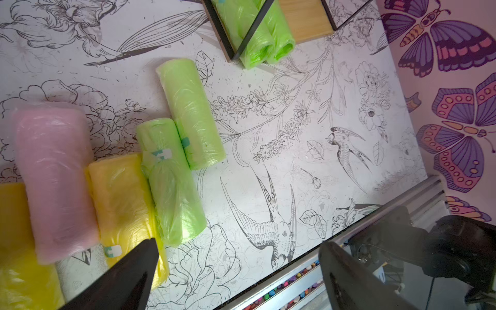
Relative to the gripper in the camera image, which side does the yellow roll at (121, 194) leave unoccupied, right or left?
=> right
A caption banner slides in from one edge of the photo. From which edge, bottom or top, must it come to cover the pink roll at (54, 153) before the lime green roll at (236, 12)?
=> bottom
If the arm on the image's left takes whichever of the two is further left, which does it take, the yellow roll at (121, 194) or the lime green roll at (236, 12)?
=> the yellow roll
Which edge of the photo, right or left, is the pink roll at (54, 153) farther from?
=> right
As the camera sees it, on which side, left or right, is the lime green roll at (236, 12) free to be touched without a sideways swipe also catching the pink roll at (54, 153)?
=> right
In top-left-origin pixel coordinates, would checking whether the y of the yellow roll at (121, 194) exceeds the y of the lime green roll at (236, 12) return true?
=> yes
